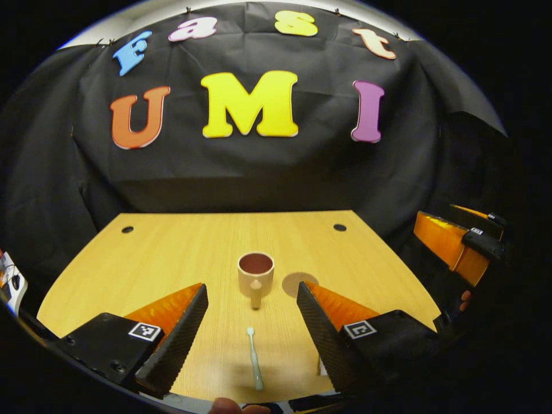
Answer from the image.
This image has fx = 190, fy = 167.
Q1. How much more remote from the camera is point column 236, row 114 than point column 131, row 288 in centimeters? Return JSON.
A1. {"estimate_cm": 25.1}

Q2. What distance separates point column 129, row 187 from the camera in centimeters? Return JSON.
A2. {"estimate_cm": 56.2}

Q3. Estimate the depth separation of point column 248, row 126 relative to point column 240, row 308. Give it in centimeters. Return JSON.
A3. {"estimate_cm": 25.4}

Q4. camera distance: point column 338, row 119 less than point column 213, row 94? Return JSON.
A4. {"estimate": false}

